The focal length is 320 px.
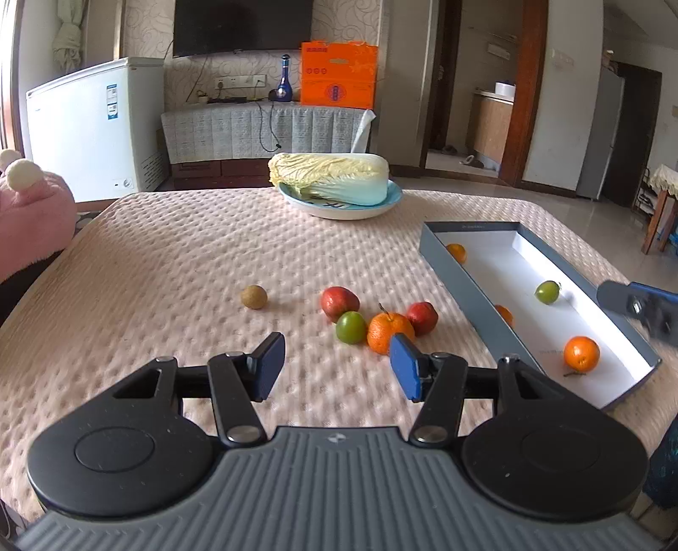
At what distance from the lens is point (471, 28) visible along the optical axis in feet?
8.413

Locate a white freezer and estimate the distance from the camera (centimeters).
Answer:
(93, 127), 121.9 centimeters

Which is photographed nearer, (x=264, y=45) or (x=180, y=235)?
(x=180, y=235)

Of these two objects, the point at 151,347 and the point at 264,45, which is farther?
the point at 264,45

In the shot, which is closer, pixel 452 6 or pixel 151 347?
pixel 151 347

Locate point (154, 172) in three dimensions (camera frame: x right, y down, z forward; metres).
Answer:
(-1.138, -0.583, 1.672)

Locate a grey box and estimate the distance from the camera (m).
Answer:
(458, 271), 0.314 m

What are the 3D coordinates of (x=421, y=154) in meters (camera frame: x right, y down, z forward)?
(0.620, -0.830, 2.203)

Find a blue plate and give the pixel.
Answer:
[339,208]

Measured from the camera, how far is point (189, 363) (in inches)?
9.08

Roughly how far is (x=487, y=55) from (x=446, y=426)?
13.157 ft

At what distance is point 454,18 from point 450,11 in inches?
3.61

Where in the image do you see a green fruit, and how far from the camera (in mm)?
(547,291), 317 mm

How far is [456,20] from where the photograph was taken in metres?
2.515

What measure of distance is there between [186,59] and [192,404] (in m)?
2.246

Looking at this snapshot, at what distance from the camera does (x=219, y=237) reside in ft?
1.336

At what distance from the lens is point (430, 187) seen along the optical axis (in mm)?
2164

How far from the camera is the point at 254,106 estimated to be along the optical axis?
5.076ft

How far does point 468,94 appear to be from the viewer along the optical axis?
302.7cm

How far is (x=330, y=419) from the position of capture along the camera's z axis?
0.676ft

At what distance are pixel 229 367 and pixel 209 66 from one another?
2254 mm
